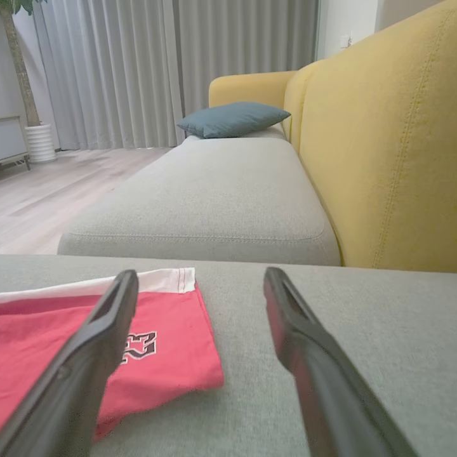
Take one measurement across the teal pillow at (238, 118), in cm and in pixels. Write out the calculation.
Actual size ~ 53.3 cm
Endpoints: (185, 130), (283, 109)
Size in pixels = sqrt((283 - 185)**2 + (130 - 109)**2) = 100 px
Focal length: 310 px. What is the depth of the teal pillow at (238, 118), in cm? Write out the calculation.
Distance = focal length * actual size / size in pixels = 310 * 53.3 / 100 = 165.2 cm
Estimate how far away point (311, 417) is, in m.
0.070
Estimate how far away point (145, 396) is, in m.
0.189
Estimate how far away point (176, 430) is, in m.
0.191
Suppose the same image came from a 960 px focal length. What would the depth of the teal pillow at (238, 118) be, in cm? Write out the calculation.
Distance = focal length * actual size / size in pixels = 960 * 53.3 / 100 = 511.7 cm
